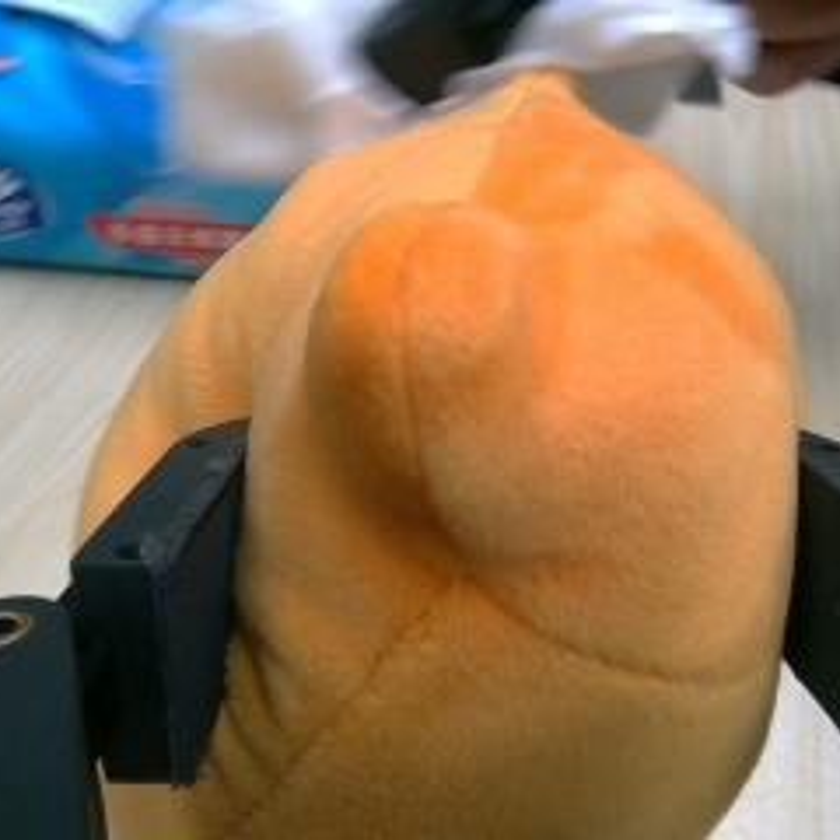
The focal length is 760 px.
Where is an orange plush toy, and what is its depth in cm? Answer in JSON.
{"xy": [488, 327], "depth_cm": 6.1}
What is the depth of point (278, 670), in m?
0.072
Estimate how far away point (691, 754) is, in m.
0.069
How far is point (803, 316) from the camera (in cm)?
25.9
